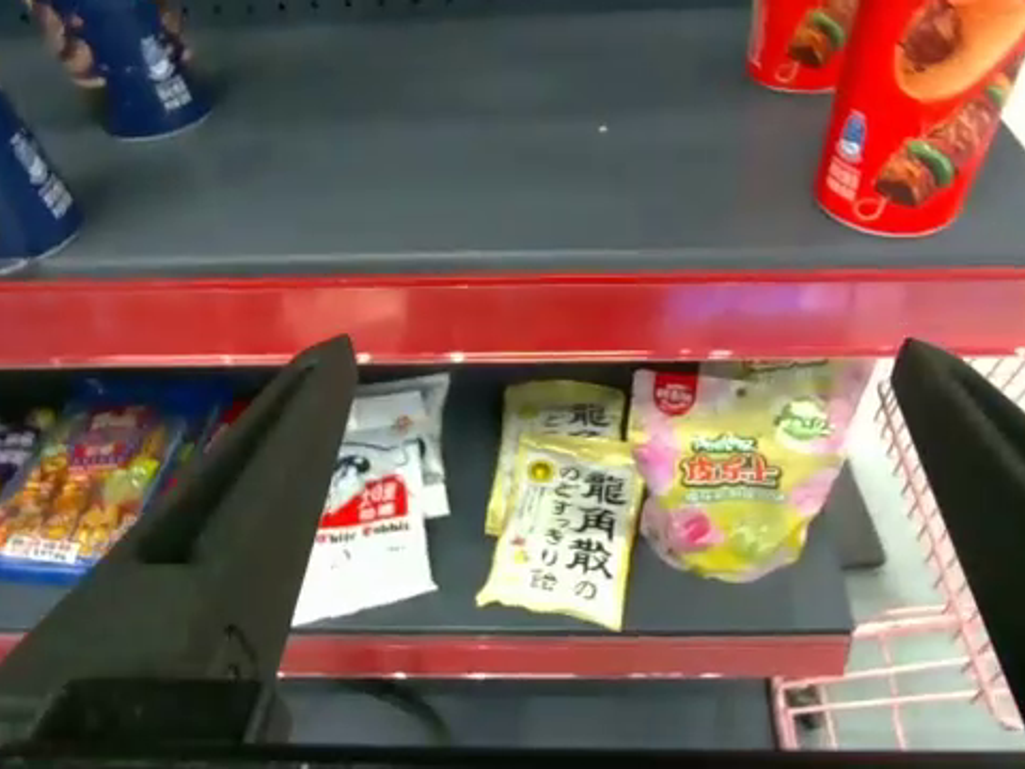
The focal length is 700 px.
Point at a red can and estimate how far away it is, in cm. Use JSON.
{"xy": [921, 107], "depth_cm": 26.7}
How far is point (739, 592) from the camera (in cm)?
65.2
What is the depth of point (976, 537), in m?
0.098
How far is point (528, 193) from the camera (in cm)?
34.5
